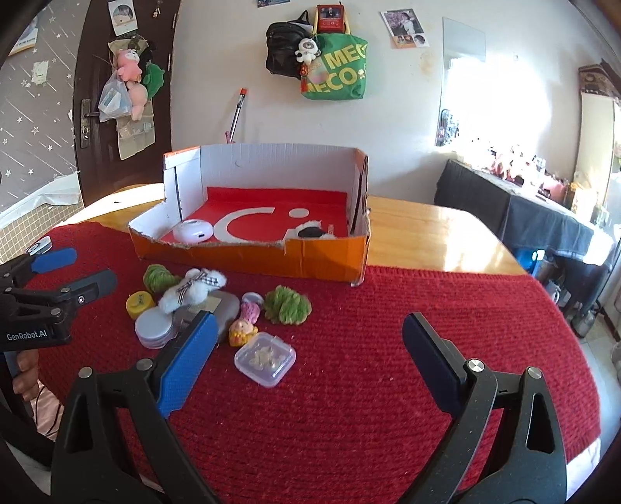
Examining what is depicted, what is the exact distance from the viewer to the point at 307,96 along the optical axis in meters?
1.058

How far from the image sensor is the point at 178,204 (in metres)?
0.339

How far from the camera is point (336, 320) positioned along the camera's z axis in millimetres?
194

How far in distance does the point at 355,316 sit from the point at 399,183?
129.3cm

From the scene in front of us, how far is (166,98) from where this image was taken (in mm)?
1196

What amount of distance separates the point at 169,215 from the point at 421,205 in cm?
49.1

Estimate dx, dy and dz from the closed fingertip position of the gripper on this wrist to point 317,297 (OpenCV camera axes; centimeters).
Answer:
(0.7, 1.0, 8.9)

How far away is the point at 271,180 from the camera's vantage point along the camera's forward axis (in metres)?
0.399

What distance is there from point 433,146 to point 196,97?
1513 millimetres

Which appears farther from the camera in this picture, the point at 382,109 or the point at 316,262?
the point at 382,109

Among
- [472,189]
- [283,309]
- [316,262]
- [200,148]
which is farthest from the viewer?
[472,189]

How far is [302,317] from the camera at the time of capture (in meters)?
0.182

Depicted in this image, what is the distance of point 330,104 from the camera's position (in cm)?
115.6

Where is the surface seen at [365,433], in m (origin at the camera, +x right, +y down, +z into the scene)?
(0.035, 0.112, 0.110)

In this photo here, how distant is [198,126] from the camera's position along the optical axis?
133.3cm

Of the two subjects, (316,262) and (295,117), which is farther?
(295,117)

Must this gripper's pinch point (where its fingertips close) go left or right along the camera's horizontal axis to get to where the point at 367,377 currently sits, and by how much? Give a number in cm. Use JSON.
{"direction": "right", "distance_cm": 4.0}

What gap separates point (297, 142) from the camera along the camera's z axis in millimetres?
1300

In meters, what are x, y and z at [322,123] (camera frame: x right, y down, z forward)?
(0.078, -0.697, 1.220)

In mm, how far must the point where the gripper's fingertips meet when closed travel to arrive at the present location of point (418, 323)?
60

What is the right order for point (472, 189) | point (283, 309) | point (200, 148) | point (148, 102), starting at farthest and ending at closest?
1. point (148, 102)
2. point (472, 189)
3. point (200, 148)
4. point (283, 309)

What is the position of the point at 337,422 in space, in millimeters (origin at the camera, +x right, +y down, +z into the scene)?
(18, 106, 117)

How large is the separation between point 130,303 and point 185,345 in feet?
0.500

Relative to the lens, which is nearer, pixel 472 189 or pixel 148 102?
pixel 472 189

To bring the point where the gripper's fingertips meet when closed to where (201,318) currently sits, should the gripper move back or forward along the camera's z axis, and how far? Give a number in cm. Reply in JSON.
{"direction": "back", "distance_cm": 3.3}

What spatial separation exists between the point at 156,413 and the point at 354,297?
196mm

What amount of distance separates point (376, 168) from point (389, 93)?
17.79 inches
